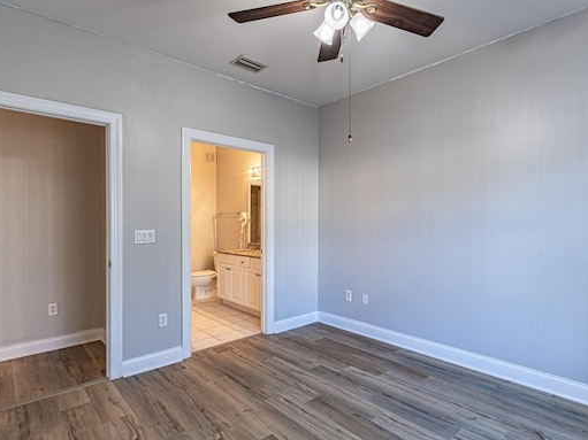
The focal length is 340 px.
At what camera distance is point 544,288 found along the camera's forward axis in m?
2.48

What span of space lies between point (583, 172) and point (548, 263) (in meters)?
0.70

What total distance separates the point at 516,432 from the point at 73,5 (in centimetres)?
402

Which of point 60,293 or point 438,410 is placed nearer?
point 438,410

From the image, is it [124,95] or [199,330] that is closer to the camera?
[124,95]

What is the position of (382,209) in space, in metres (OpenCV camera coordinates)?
(0.95, -0.11, 3.57)

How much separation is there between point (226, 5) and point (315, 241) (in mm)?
2736

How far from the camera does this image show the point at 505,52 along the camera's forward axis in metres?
2.68

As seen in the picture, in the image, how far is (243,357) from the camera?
3.19 metres

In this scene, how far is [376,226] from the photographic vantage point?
363 centimetres

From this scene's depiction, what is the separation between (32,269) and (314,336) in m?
2.94

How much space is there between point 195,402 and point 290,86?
3.12 m

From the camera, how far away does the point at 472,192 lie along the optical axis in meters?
2.89

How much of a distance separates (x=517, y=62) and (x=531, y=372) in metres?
2.45

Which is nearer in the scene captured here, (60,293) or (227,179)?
(60,293)

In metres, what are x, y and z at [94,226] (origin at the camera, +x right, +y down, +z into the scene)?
(-2.16, 0.08, 3.75)

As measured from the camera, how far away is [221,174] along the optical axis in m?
6.22

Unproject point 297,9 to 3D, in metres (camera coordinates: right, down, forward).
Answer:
(0.02, -1.12, 1.81)

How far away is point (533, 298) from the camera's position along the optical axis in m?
2.54

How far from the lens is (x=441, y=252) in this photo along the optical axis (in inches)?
122

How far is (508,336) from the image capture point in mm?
2676

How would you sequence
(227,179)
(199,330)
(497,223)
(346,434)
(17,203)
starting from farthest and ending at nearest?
(227,179)
(199,330)
(17,203)
(497,223)
(346,434)

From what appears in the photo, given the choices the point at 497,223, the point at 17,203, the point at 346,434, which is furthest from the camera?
the point at 17,203
